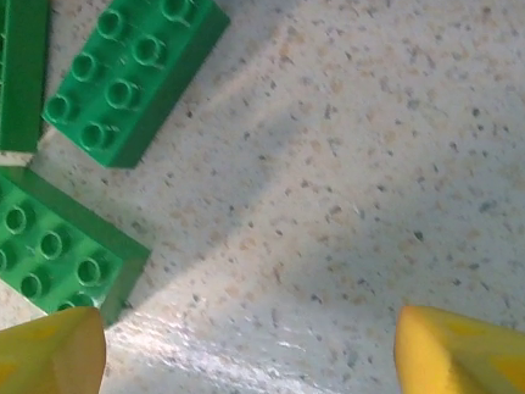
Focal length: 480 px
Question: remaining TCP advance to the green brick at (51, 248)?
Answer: Around 5.8 cm.

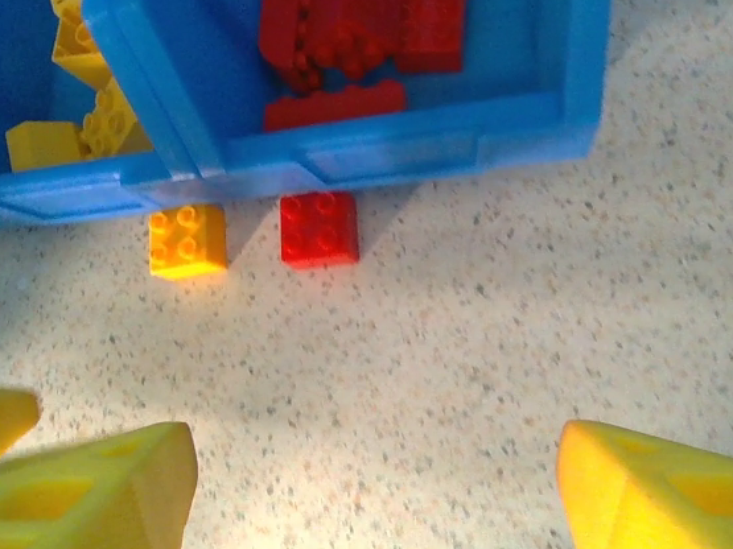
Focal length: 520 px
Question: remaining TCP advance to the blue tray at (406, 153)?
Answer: Around 13.1 cm.

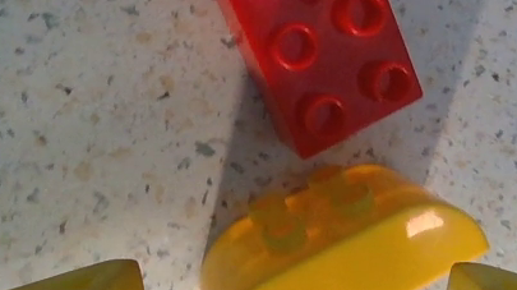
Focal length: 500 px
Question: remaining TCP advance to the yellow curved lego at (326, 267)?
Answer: Around 0.5 cm.

